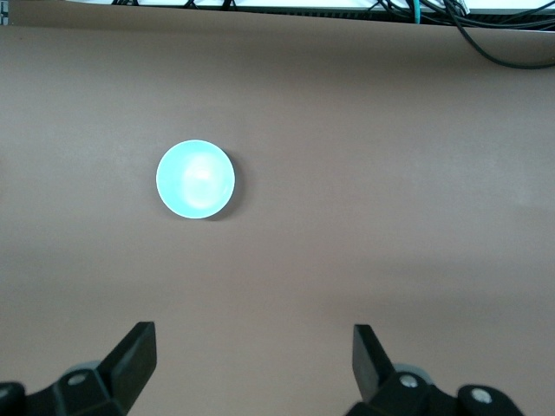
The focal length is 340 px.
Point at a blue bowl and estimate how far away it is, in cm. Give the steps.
Location: (196, 179)
Opposite edges: (156, 179), (235, 179)
Span in the image = 235 - 156 = 79 px
Real span ~ 12.1 cm
Distance from the camera = focal length * real span / span in the image = 340 * 12.1 / 79 = 52.1 cm
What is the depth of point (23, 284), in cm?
56.4
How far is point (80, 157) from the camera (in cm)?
55.5
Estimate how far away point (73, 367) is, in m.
0.568
